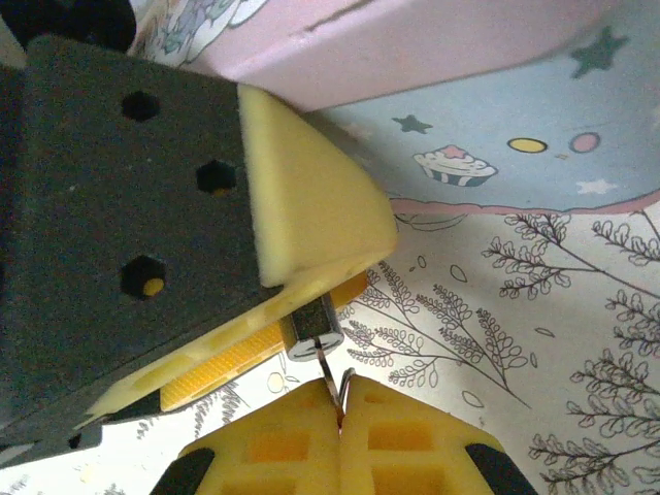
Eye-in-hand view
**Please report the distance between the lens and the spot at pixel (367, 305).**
0.142 metres

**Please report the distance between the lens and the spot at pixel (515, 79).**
0.060 metres

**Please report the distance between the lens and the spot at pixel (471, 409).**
0.113 metres

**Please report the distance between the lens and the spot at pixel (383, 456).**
0.061 metres

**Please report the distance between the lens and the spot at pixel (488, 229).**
0.124 metres

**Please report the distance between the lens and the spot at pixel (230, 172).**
0.063 metres

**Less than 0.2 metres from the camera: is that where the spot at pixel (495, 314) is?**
yes

